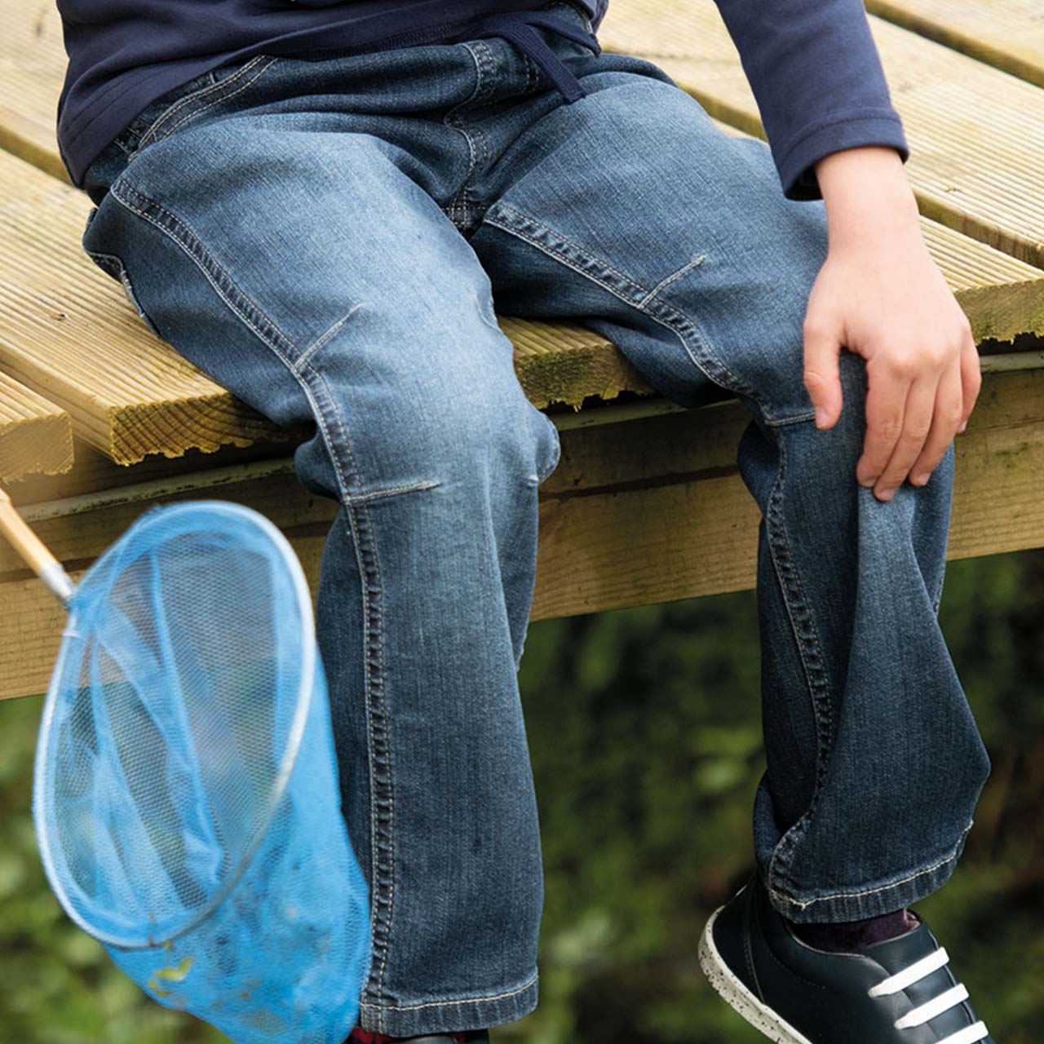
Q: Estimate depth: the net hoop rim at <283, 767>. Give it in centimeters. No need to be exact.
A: I'd estimate 108 centimeters.
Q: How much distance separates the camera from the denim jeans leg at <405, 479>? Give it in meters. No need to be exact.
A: I'd estimate 1.24 meters.
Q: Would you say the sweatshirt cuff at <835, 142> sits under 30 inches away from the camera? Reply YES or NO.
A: NO
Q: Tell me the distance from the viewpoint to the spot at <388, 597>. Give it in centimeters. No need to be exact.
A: Somewhere near 125 centimeters.
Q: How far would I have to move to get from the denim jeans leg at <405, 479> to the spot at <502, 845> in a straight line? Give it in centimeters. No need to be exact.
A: Just about 18 centimeters.
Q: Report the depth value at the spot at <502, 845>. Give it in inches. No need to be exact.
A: I'd estimate 50 inches.
